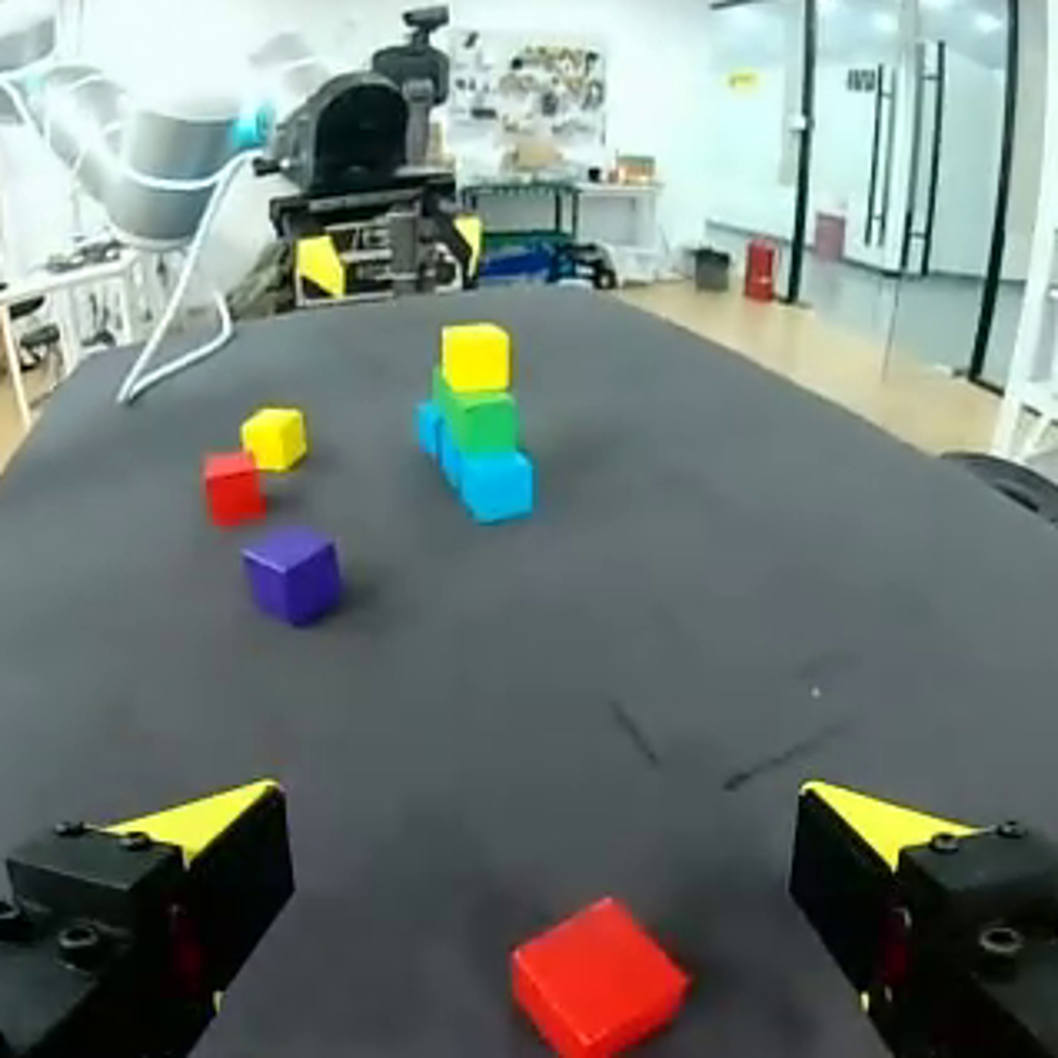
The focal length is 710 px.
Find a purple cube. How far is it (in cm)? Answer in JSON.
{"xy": [291, 563], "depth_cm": 27.8}
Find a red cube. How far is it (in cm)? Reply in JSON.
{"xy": [593, 979], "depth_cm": 13.6}
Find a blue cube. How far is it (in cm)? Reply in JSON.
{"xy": [497, 480], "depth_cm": 36.3}
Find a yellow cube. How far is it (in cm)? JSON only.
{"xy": [474, 347], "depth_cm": 36.4}
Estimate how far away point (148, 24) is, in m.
2.80
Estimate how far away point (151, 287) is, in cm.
332.4
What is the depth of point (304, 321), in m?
0.76
